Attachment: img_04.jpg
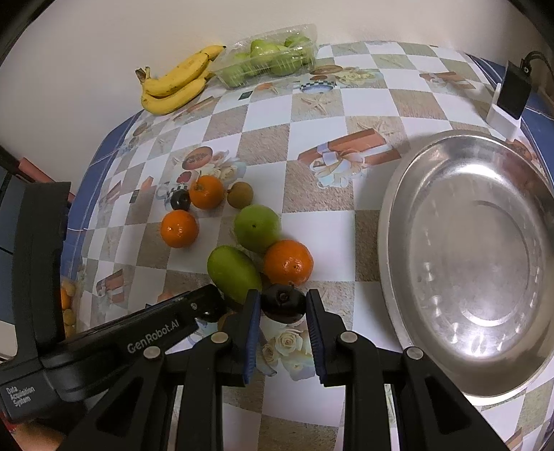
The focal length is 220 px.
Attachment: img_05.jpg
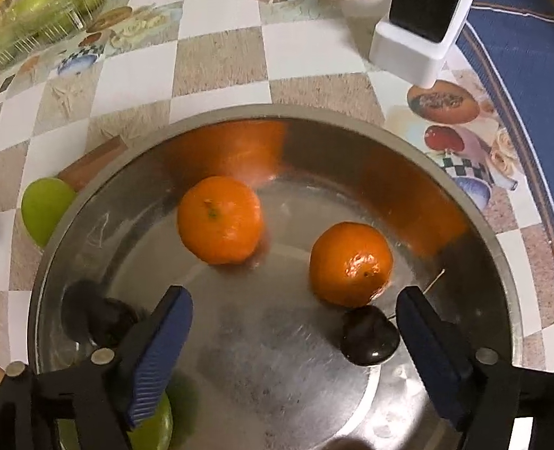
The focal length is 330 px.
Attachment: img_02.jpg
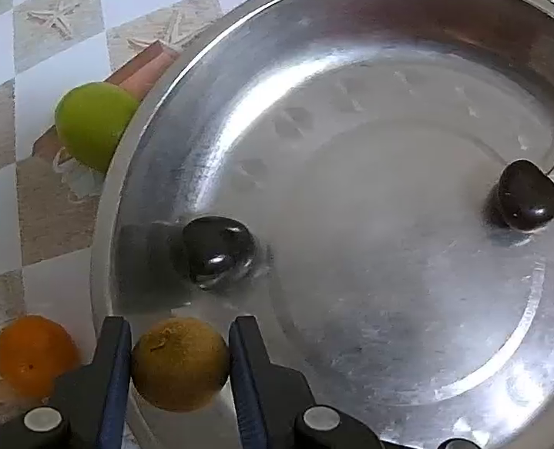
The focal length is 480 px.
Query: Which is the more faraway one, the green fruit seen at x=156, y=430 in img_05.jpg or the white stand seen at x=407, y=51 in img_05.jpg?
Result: The white stand is further.
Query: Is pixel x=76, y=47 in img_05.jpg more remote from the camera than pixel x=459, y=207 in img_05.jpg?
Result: yes
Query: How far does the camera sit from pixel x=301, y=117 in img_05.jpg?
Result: Around 149 mm.
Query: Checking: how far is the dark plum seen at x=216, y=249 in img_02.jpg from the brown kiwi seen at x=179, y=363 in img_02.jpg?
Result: Roughly 71 mm.
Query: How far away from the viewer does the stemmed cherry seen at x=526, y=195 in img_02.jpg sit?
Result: Looks like 159 mm.
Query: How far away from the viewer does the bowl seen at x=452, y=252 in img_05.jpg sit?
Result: The camera is 138 mm from the bowl seen at x=452, y=252 in img_05.jpg.
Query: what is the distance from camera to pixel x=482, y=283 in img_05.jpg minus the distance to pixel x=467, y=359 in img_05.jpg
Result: Just about 59 mm.
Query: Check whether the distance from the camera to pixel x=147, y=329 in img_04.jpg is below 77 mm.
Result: no
